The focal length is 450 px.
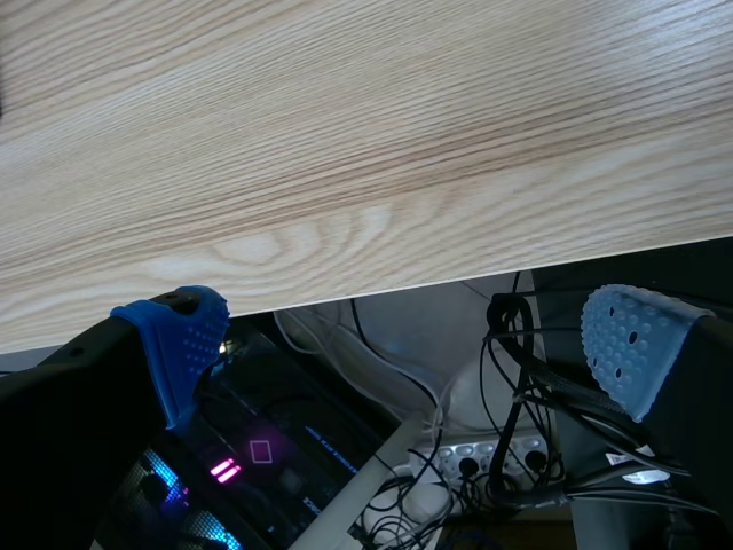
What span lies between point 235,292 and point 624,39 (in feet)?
0.575

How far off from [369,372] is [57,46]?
0.825 metres

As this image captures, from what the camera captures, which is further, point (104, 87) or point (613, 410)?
point (613, 410)

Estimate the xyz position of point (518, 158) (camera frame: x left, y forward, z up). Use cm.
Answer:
(-5.2, 15.6, 4.4)

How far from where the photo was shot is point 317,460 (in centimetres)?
80.4

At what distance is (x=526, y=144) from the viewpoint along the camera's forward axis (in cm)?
15.5

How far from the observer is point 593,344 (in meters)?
0.104

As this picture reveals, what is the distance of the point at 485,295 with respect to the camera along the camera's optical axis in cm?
88.6

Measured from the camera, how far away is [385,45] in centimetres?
17.1

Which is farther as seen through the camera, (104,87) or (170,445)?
(170,445)

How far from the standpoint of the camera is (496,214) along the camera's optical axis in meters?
0.160

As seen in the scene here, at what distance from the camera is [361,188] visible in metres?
0.178

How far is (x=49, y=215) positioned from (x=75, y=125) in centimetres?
5.3

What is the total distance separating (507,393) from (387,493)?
1.125 feet

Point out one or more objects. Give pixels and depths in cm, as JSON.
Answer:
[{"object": "power strip", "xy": [480, 465], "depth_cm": 90.2}]

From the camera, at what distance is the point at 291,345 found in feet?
3.146

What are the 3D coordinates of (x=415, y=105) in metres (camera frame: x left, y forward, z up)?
(-0.017, 0.168, 0.067)

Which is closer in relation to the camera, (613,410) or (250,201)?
(250,201)
